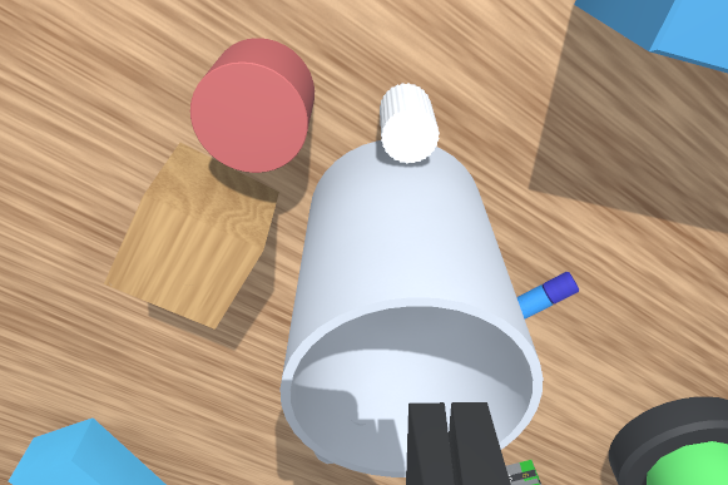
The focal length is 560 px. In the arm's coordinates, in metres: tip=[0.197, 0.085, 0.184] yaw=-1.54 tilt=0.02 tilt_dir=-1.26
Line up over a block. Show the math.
Block: at (194, 237)
Going straight down, the gripper lands at: (402, 142)
Error right in the image ≈ -0.077 m
Error up in the image ≈ -0.029 m
Image right, in the arm's axes = (cos(yaw), sin(yaw)) = (cos(-1.54), sin(-1.54)) = (0.031, -1.000)
Image up, in the arm's axes = (-sin(yaw), cos(yaw)) = (1.000, 0.031)
Move = error right * image right + error up * image up = -0.077 * (0.031, -1.000) + (-0.029) * (1.000, 0.031) = (-0.031, 0.076) m
Target = tip + move = (0.197, 0.085) + (-0.031, 0.076) = (0.166, 0.161) m
Length of the move = sqrt((-0.031)^2 + 0.076^2) = 0.082 m
Lined up to begin with (within 0.02 m)? 0.082 >= 0.02, so no
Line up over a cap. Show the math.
Cap: at (407, 123)
Going straight down, the gripper lands at: (402, 142)
Error right in the image ≈ 0.002 m
Error up in the image ≈ 0.007 m
Image right, in the arm's axes = (cos(yaw), sin(yaw)) = (cos(-1.54), sin(-1.54)) = (0.031, -1.000)
Image up, in the arm's axes = (-sin(yaw), cos(yaw)) = (1.000, 0.031)
Move = error right * image right + error up * image up = 0.002 * (0.031, -1.000) + 0.007 * (1.000, 0.031) = (0.007, -0.002) m
Target = tip + move = (0.197, 0.085) + (0.007, -0.002) = (0.204, 0.083) m
Length of the move = sqrt(0.007^2 + (-0.002)^2) = 0.007 m
Lined up to begin with (within 0.02 m)? 0.007 < 0.02, so yes
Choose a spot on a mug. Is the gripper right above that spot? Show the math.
Mug: at (411, 352)
Going straight down, the gripper lands at: (402, 142)
Error right in the image ≈ 0.003 m
Error up in the image ≈ -0.087 m
Image right, in the arm's axes = (cos(yaw), sin(yaw)) = (cos(-1.54), sin(-1.54)) = (0.031, -1.000)
Image up, in the arm's axes = (-sin(yaw), cos(yaw)) = (1.000, 0.031)
Move = error right * image right + error up * image up = 0.003 * (0.031, -1.000) + (-0.087) * (1.000, 0.031) = (-0.087, -0.006) m
Target = tip + move = (0.197, 0.085) + (-0.087, -0.006) = (0.110, 0.079) m
Length of the move = sqrt((-0.087)^2 + (-0.006)^2) = 0.087 m
Lined up (within 0.02 m)? 0.087 >= 0.02, so no
